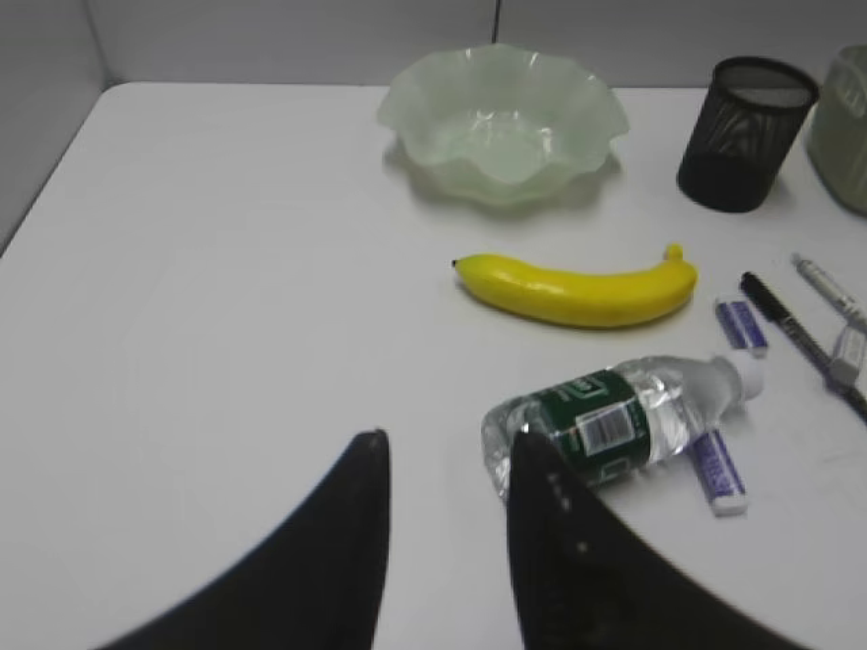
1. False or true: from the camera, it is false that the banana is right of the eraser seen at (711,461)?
true
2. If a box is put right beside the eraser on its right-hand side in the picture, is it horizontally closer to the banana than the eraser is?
no
